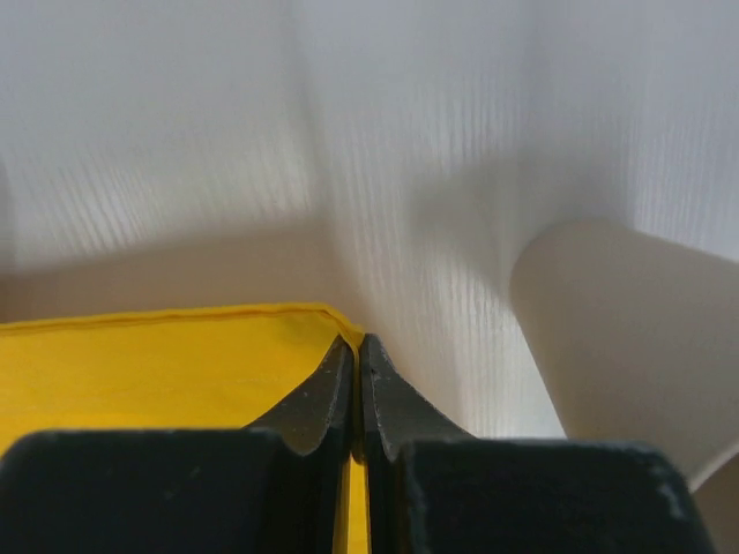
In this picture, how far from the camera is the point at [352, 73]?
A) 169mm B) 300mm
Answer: A
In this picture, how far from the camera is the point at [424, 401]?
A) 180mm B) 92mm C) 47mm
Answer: B
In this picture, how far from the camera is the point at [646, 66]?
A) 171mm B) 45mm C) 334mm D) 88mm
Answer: A
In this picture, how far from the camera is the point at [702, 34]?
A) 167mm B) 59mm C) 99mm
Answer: A
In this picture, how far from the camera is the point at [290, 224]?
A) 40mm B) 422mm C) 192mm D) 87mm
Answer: C
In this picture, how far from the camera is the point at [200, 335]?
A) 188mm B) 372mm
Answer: A
